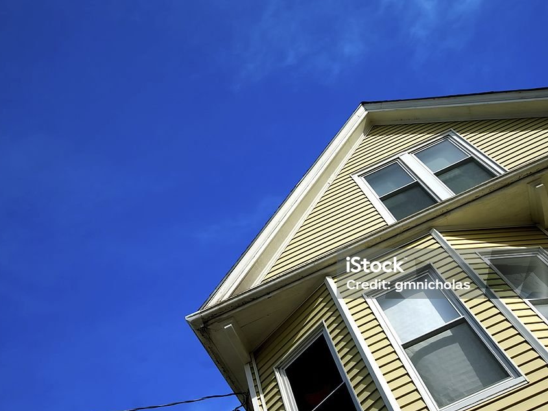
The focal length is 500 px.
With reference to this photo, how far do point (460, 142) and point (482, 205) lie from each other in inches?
108

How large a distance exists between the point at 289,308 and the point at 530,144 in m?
5.06

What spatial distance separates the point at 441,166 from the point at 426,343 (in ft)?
14.1

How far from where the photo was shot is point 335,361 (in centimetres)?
661

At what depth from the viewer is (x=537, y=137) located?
875 centimetres

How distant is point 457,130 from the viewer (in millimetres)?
10297

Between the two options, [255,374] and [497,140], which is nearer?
[255,374]

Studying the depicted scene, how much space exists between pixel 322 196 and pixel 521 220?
371cm

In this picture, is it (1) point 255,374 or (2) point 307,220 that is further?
(2) point 307,220

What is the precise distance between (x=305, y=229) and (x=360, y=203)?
1.13m

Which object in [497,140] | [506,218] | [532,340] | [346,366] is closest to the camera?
[532,340]

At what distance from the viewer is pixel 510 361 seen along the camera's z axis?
5.35 m

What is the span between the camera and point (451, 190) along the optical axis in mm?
8667

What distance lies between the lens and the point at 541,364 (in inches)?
204

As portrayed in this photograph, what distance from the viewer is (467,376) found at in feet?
18.2

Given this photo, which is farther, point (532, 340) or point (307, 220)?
point (307, 220)

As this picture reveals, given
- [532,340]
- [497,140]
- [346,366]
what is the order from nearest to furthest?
[532,340], [346,366], [497,140]

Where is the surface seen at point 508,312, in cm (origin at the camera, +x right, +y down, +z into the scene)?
(272, 124, 581)

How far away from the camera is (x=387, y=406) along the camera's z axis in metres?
5.53

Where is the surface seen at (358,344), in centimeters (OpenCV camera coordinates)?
(108, 176, 634)

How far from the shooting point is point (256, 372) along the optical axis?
303 inches

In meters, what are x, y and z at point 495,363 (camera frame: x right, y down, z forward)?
(2.43, 1.73, 5.50)

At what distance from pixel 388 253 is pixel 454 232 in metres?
1.02
